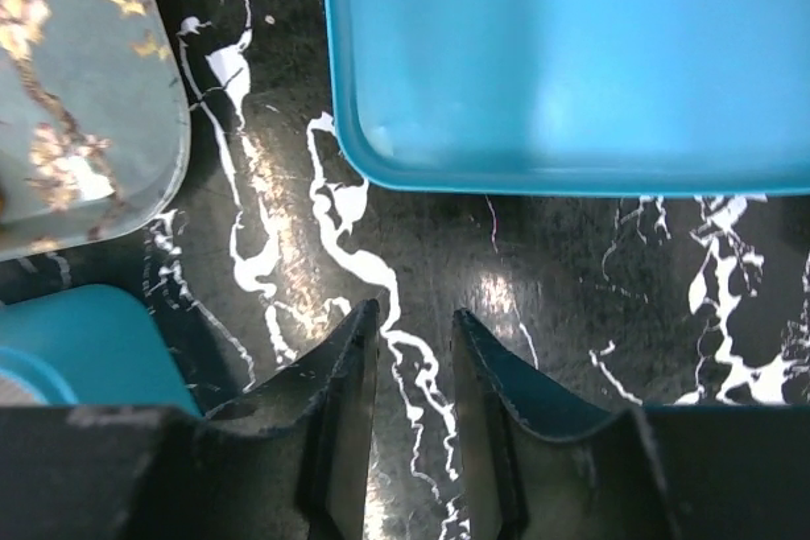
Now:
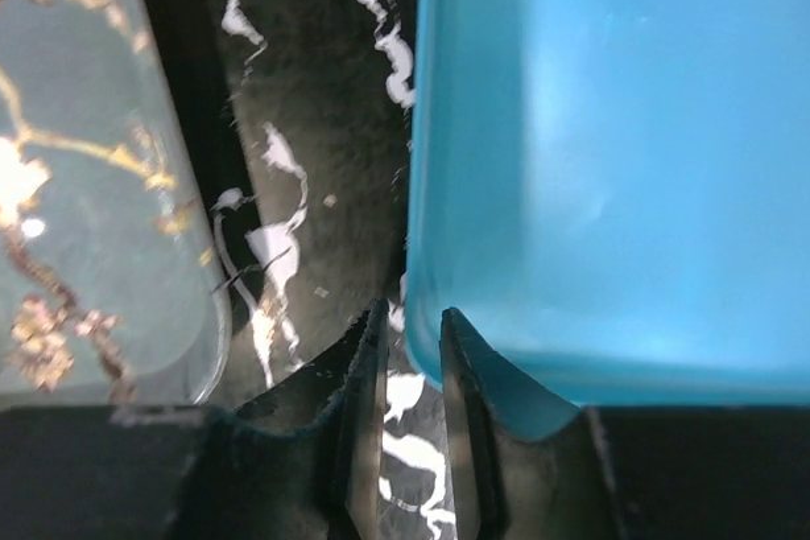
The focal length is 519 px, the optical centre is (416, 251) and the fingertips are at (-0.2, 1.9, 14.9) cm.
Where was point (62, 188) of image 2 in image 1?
[59, 21]
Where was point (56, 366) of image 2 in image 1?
[65, 188]
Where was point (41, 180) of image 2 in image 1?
[43, 15]
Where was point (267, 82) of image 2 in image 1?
out of view
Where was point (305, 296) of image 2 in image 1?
[258, 113]
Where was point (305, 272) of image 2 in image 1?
[256, 90]
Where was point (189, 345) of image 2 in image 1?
[166, 164]
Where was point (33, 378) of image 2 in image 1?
[49, 200]
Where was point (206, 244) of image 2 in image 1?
[173, 68]
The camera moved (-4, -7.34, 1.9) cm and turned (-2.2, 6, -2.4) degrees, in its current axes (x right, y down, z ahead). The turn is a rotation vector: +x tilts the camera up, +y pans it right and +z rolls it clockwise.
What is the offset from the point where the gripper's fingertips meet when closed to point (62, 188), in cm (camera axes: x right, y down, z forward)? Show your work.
Match in image 1: (59, 21)
Lens distortion: small
Corrected for the turn = (59, 21) rotated by (2.2, -6, 2.4) degrees = (-24, -42)
Disparity in y = -42 − 188 = -230 px
Pixels from centre = -42 − 251 = -293 px
Depth = (focal length × move down − pixels from centre × move ahead) / disparity = (519 × (-7.34) − (-293) × 1.9) / (-230) = (-3809.46 − (-556.7)) / (-230) = -3252.76 / (-230) = 14.1 cm
Right of the camera ≈ -9.8 cm
Down from the camera ≈ -1.7 cm
From the fingertips = (right, down, depth) − fingertips = (-9.8, -1.7, 14.1) − (-0.2, 1.9, 14.9) = (-9.6, -3.6, -0.8) cm
Between the fingers? no
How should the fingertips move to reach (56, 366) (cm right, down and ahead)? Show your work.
Match in image 1: (65, 188)
Lens distortion: small
Corrected for the turn = (65, 188) rotated by (2.2, -6, 2.4) degrees = (-19, 144)
Disparity in y = 144 − 366 = -222 px
Pixels from centre = 144 − 251 = -107 px
Depth = (focal length × move down − pixels from centre × move ahead) / disparity = (519 × (-7.34) − (-107) × 1.9) / (-222) = (-3809.46 − (-203.3)) / (-222) = -3606.16 / (-222) = 16.2 cm
Right of the camera ≈ -11.4 cm
Down from the camera ≈ 3.7 cm
From the fingertips = (right, down, depth) − fingertips = (-11.4, 3.7, 16.2) − (-0.2, 1.9, 14.9) = (-11.2, 1.8, 1.3) cm
Between the fingers? no
